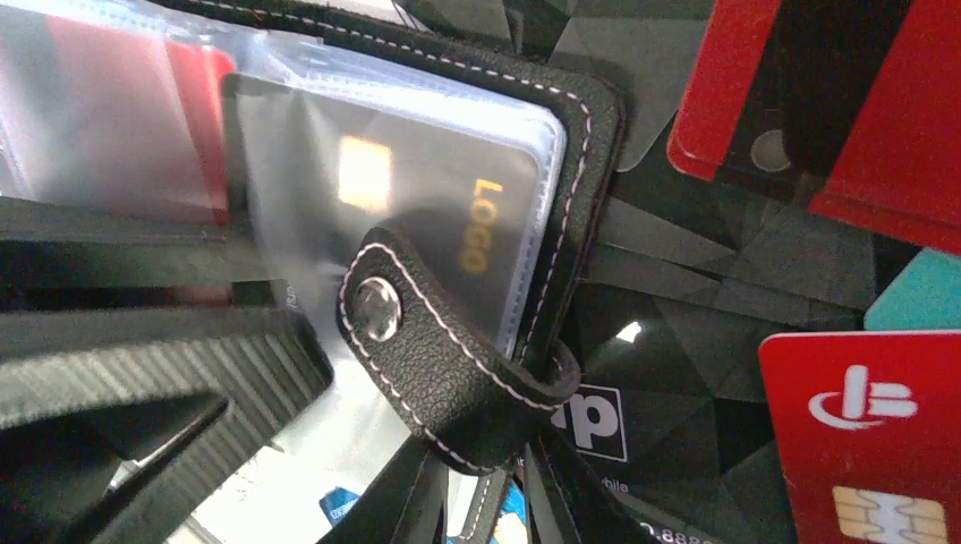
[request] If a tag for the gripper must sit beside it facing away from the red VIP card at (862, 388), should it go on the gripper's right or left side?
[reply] left
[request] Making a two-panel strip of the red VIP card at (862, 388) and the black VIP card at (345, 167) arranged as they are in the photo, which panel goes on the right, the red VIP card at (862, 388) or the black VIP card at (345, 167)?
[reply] the red VIP card
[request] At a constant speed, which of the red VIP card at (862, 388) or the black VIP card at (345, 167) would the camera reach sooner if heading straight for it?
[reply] the red VIP card
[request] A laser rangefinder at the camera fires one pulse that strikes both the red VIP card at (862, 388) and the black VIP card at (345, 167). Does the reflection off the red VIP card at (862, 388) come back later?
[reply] no
